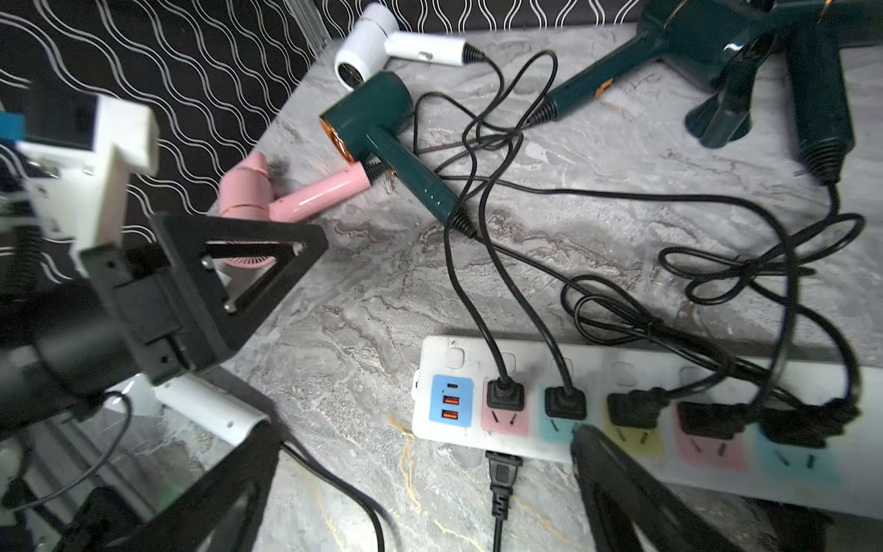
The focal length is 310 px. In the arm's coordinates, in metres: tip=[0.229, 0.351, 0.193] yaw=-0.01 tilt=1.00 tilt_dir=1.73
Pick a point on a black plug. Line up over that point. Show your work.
Black plug: at (633, 409)
Going straight down, the gripper lands at: (484, 455)
Gap right in the image ≈ 0.101 m
Gap up in the image ≈ 0.025 m
Image right, in the arm's axes = (cos(yaw), sin(yaw)) = (cos(-0.01), sin(-0.01)) = (1.000, -0.010)
Image up, in the arm's axes = (-sin(yaw), cos(yaw)) = (0.010, 1.000)
Move = gap right × image right + gap up × image up = 0.101 × (1.000, -0.010) + 0.025 × (0.010, 1.000) = (0.101, 0.024) m
Goal = tip + move = (0.229, 0.351) + (0.101, 0.024) = (0.330, 0.375) m
Length of the move = √(0.101² + 0.024²) = 0.104 m
Lined up before the move (within 0.02 m)? 0.104 ≥ 0.02, so no
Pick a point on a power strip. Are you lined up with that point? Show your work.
Power strip: at (759, 478)
Going straight down, the gripper lands at: (484, 455)
Gap right in the image ≈ 0.163 m
Gap up in the image ≈ -0.009 m
Image right, in the arm's axes = (cos(yaw), sin(yaw)) = (cos(-0.01), sin(-0.01)) = (1.000, -0.010)
Image up, in the arm's axes = (-sin(yaw), cos(yaw)) = (0.010, 1.000)
Move = gap right × image right + gap up × image up = 0.163 × (1.000, -0.010) + (-0.009) × (0.010, 1.000) = (0.163, -0.011) m
Goal = tip + move = (0.229, 0.351) + (0.163, -0.011) = (0.392, 0.340) m
Length of the move = √(0.163² + (-0.011)²) = 0.163 m
Lined up (within 0.02 m)? 0.163 ≥ 0.02, so no
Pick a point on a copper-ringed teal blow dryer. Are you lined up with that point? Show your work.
Copper-ringed teal blow dryer: at (363, 121)
Going straight down, the gripper lands at: (484, 455)
Gap right in the image ≈ -0.123 m
Gap up in the image ≈ 0.348 m
Image right, in the arm's axes = (cos(yaw), sin(yaw)) = (cos(-0.01), sin(-0.01)) = (1.000, -0.010)
Image up, in the arm's axes = (-sin(yaw), cos(yaw)) = (0.010, 1.000)
Move = gap right × image right + gap up × image up = -0.123 × (1.000, -0.010) + 0.348 × (0.010, 1.000) = (-0.120, 0.349) m
Goal = tip + move = (0.229, 0.351) + (-0.120, 0.349) = (0.109, 0.700) m
Length of the move = √((-0.120)² + 0.349²) = 0.369 m
Lined up (within 0.02 m)? 0.369 ≥ 0.02, so no
